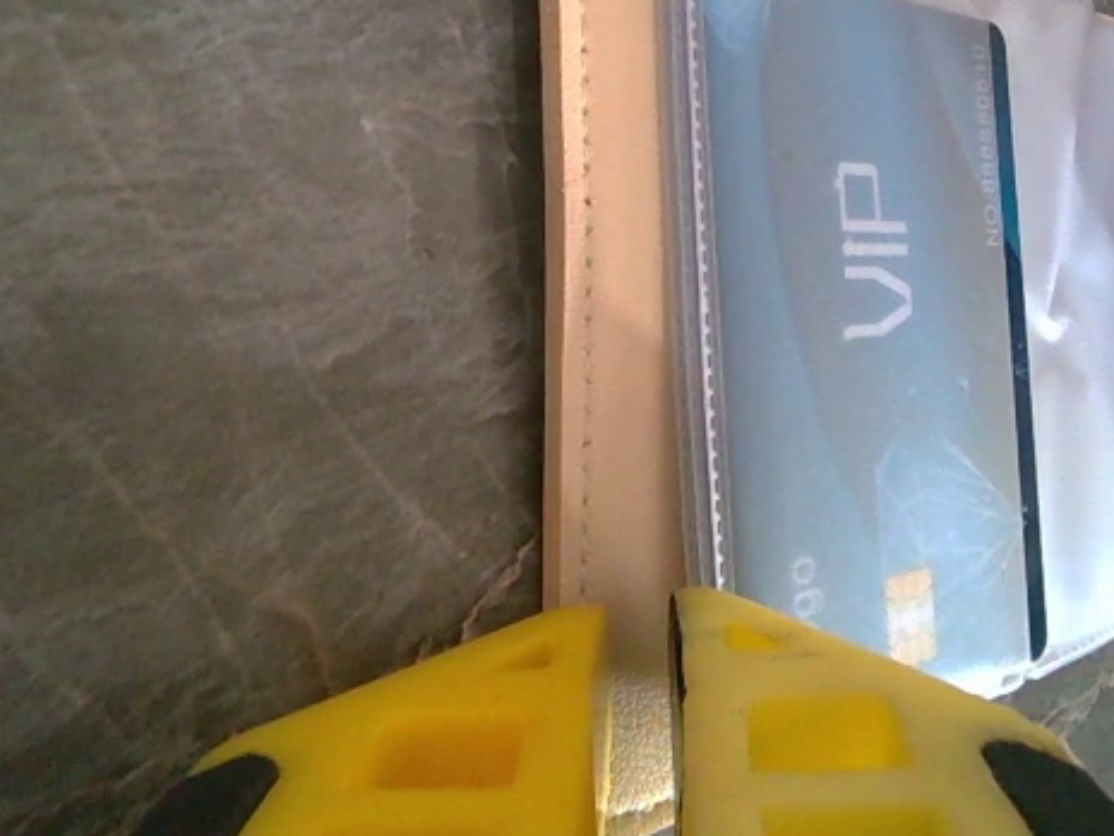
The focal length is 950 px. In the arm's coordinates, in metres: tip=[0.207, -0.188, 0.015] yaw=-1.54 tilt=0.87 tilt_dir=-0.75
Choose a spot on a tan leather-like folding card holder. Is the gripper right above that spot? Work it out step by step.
Tan leather-like folding card holder: pixel (584, 195)
Going straight down, the gripper lands at: (648, 641)
Error right in the image: about -0.008 m
Error up in the image: about 0.044 m
Image right, in the arm's axes = (cos(yaw), sin(yaw)) = (cos(-1.54), sin(-1.54)) = (0.031, -1.000)
Image up, in the arm's axes = (-sin(yaw), cos(yaw)) = (1.000, 0.031)
Move = error right * image right + error up * image up = -0.008 * (0.031, -1.000) + 0.044 * (1.000, 0.031) = (0.044, 0.009) m
New position = tip + move = (0.207, -0.188) + (0.044, 0.009) = (0.251, -0.179) m
Length of the move = sqrt(0.044^2 + 0.009^2) = 0.045 m
Lined up (within 0.02 m)? 0.045 >= 0.02, so no
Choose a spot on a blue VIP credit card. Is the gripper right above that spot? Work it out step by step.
Blue VIP credit card: pixel (858, 318)
Going straight down, the gripper lands at: (648, 641)
Error right in the image: about 0.027 m
Error up in the image: about 0.033 m
Image right, in the arm's axes = (cos(yaw), sin(yaw)) = (cos(-1.54), sin(-1.54)) = (0.031, -1.000)
Image up, in the arm's axes = (-sin(yaw), cos(yaw)) = (1.000, 0.031)
Move = error right * image right + error up * image up = 0.027 * (0.031, -1.000) + 0.033 * (1.000, 0.031) = (0.034, -0.026) m
New position = tip + move = (0.207, -0.188) + (0.034, -0.026) = (0.241, -0.214) m
Length of the move = sqrt(0.034^2 + (-0.026)^2) = 0.043 m
Lined up (within 0.02 m)? 0.043 >= 0.02, so no
